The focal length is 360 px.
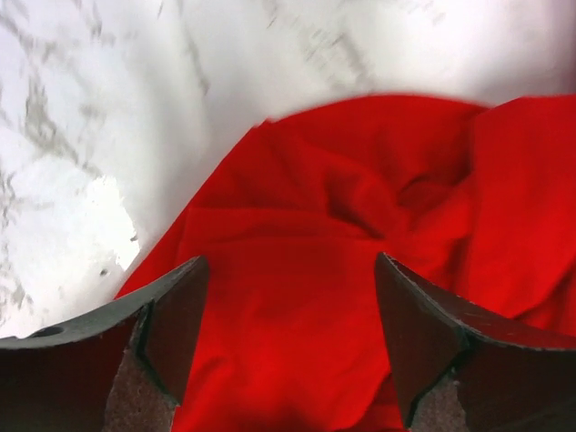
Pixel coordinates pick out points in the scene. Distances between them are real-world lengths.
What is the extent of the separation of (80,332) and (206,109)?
0.125m

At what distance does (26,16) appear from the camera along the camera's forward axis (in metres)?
0.145

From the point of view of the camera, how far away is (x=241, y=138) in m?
0.177

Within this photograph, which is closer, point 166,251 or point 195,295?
point 195,295

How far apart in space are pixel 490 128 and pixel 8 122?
223 millimetres

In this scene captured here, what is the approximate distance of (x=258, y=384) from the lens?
176mm

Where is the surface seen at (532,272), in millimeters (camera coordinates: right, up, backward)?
(127, -29, -181)

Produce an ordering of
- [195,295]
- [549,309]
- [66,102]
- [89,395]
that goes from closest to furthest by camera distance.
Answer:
[89,395] → [195,295] → [66,102] → [549,309]

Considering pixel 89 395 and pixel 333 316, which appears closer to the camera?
pixel 89 395

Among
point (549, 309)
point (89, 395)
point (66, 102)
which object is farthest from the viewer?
point (549, 309)

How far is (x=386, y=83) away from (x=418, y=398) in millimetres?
153

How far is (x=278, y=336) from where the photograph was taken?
16.9 cm

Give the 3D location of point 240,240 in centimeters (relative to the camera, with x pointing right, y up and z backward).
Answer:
(-2.1, -1.1, -16.2)

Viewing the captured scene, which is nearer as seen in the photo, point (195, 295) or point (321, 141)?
point (195, 295)

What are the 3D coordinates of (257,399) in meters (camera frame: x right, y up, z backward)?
(-0.016, -0.093, -0.180)

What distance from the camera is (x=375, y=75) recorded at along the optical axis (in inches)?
7.30

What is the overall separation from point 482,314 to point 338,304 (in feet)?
0.294

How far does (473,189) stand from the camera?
17.4 cm

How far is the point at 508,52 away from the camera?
0.200m

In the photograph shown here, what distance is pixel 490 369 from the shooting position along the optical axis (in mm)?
60

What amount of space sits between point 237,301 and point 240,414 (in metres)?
0.065

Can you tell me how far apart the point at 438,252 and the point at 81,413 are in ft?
0.544

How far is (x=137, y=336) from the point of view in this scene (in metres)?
0.082
